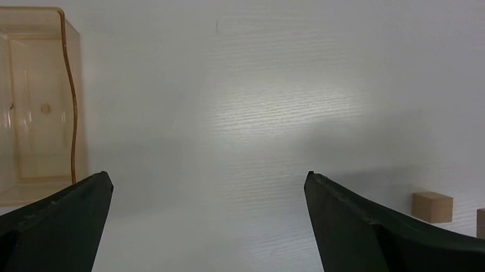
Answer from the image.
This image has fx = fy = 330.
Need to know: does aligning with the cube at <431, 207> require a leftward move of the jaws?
No.
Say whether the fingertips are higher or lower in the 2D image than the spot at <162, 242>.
In the 2D image, the fingertips appear higher than the spot at <162, 242>.
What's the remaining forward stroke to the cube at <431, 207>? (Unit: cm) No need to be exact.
About 10 centimetres along the axis.
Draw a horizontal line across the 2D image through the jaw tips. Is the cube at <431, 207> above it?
No.
